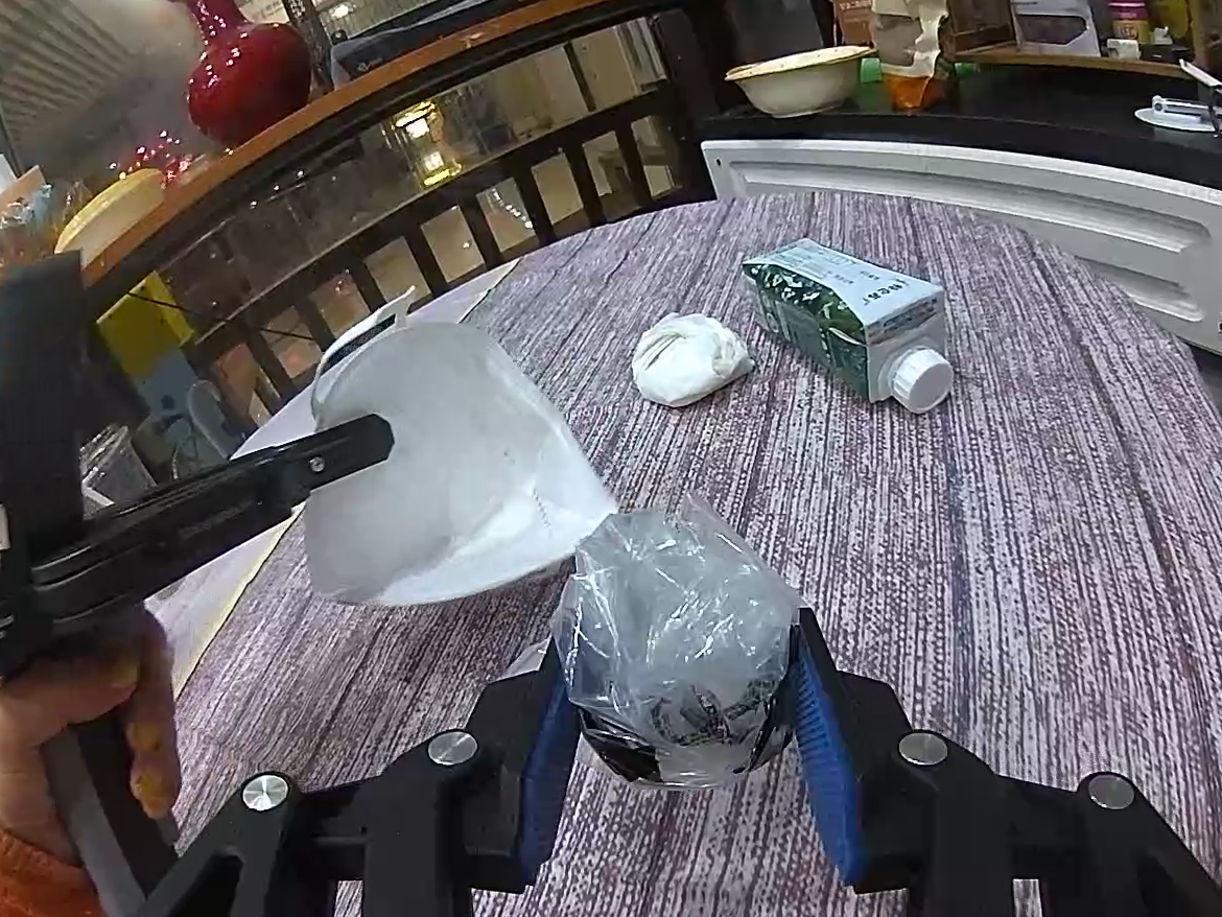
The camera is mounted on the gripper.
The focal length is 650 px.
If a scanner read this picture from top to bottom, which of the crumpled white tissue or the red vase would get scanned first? the red vase
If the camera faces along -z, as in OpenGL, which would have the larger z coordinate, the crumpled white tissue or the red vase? the crumpled white tissue
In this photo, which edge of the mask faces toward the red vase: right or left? left
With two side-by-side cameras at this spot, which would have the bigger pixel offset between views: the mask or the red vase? the mask
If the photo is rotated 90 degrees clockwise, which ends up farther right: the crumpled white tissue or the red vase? the red vase
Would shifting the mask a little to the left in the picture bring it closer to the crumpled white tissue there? no
